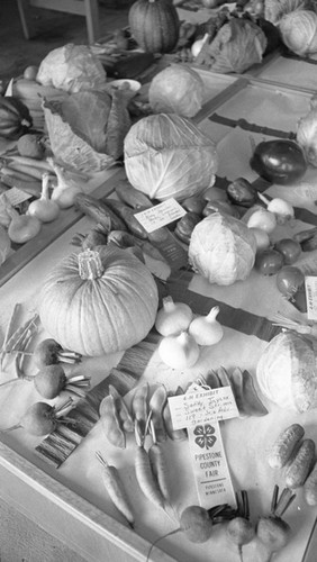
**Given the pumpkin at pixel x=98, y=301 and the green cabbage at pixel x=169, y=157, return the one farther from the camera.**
green cabbage

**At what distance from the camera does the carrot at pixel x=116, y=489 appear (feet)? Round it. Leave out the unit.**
4

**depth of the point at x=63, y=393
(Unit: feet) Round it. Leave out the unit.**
5

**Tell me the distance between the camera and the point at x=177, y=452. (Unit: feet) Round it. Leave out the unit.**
4

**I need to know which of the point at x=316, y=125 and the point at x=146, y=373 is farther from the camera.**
point at x=316, y=125

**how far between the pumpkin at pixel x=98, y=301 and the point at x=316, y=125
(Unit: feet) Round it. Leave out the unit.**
3

